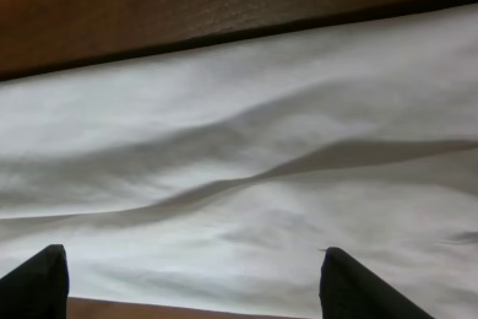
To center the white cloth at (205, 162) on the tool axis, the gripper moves 0.4 centimetres to the right and 2.2 centimetres down.
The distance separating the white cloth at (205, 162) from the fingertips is 10.0 centimetres.
